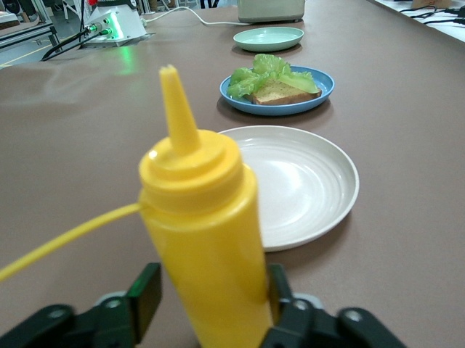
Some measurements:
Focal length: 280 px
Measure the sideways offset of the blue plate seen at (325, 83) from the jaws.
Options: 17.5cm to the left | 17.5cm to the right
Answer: 17.5cm to the right
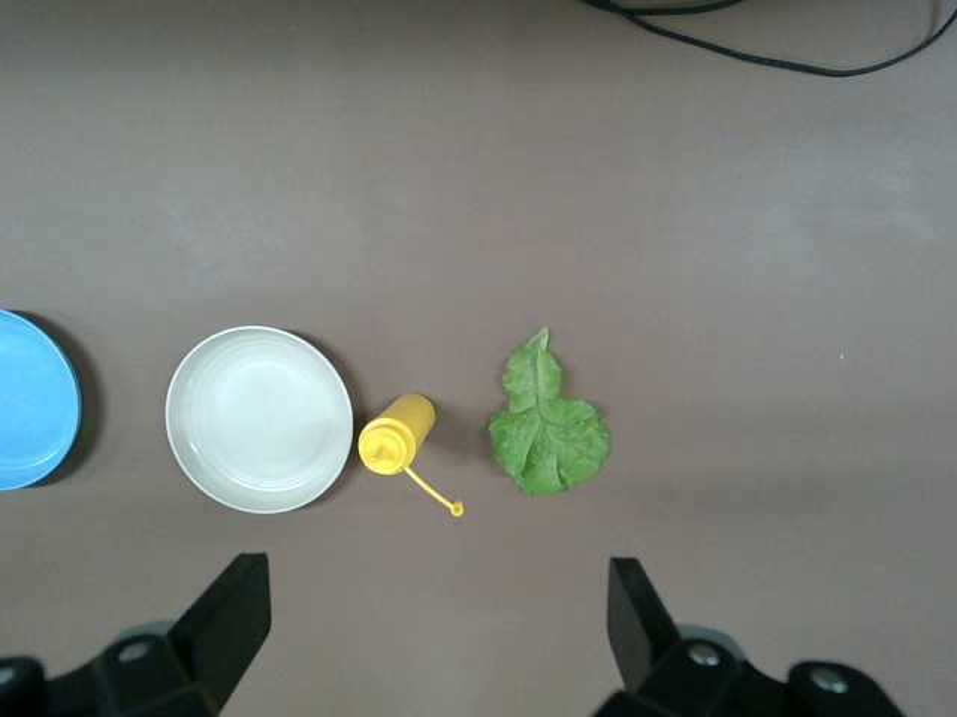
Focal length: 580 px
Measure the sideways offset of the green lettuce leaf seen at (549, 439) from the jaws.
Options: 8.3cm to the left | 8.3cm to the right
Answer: 8.3cm to the right
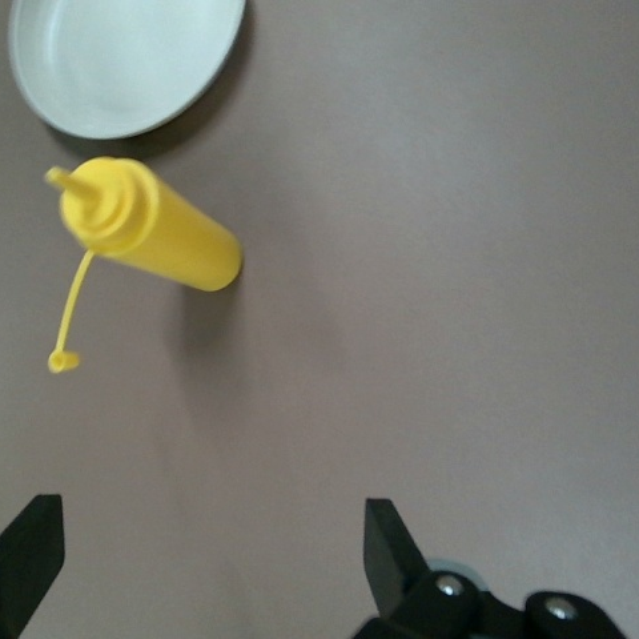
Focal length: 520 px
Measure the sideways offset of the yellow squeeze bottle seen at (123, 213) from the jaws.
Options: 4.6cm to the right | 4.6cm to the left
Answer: 4.6cm to the left
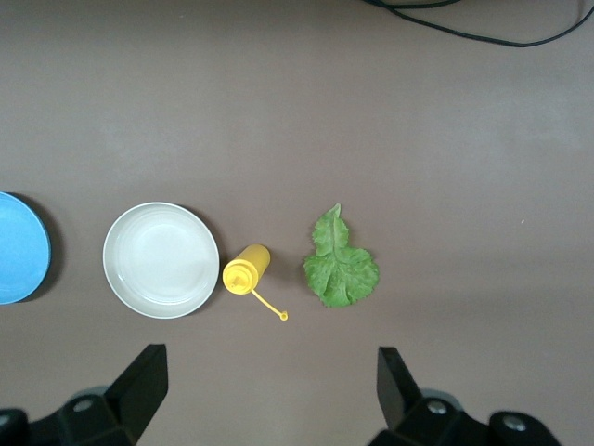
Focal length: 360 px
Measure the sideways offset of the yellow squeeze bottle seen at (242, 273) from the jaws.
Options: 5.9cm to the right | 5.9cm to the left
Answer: 5.9cm to the left
